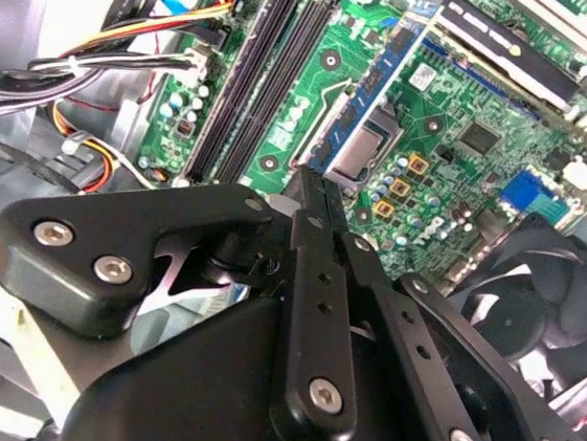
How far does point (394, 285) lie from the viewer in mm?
123

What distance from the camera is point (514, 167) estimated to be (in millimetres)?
270

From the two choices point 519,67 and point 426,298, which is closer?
point 426,298

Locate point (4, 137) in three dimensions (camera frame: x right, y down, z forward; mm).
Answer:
(-164, -47, 228)

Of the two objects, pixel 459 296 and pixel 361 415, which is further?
pixel 459 296

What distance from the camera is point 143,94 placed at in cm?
26.6

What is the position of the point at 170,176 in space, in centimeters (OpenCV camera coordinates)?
(-8.5, -3.0, 28.2)

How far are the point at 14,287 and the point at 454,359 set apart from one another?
10.1cm

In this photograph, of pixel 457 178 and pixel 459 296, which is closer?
pixel 459 296

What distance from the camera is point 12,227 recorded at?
7.0 cm

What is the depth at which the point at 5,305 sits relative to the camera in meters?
0.073

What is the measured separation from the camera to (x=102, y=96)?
0.272 metres

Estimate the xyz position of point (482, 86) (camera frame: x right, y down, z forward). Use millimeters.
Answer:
(112, -79, 247)

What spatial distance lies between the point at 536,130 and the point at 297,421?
0.261 meters

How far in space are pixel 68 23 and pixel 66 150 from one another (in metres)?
0.084

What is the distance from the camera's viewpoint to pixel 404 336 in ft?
0.293

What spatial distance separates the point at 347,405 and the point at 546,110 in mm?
179

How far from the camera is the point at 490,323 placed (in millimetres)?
219

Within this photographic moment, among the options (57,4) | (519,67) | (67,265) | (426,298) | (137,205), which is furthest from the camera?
(57,4)

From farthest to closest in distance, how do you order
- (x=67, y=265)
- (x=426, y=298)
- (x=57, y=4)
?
1. (x=57, y=4)
2. (x=426, y=298)
3. (x=67, y=265)

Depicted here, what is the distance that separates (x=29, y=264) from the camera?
6.7 cm

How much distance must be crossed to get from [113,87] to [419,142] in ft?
0.664

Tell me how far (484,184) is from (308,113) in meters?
0.127
